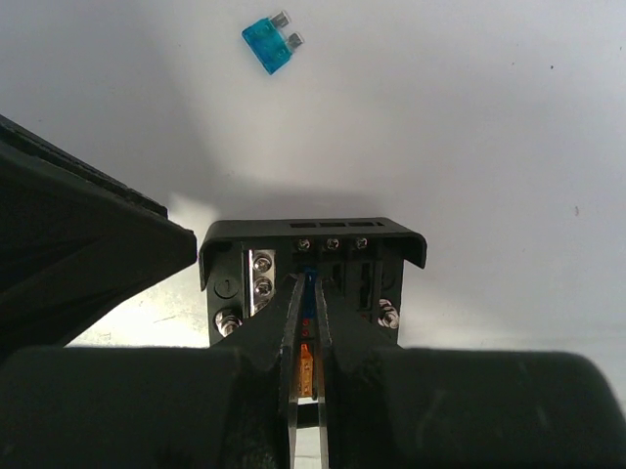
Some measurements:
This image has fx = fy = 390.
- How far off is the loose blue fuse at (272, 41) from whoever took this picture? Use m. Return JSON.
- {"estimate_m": 0.151}
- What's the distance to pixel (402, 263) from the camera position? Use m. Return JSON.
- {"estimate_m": 0.167}
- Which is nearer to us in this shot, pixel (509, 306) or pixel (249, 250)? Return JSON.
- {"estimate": "pixel (249, 250)"}
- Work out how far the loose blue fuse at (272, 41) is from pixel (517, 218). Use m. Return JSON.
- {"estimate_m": 0.145}
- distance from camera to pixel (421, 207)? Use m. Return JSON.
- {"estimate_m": 0.183}
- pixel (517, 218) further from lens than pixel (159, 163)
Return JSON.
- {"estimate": true}
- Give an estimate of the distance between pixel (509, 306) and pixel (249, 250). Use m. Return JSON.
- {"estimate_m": 0.148}
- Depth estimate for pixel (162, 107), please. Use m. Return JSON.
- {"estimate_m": 0.152}
